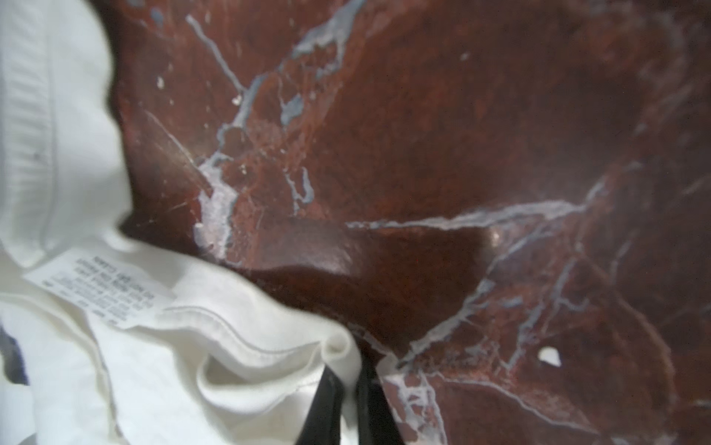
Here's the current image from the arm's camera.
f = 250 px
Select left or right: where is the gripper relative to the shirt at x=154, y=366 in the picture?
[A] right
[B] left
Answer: [A]
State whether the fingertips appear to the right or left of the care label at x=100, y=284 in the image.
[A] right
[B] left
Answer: [A]
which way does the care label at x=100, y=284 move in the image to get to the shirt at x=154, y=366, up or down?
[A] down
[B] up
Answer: [A]
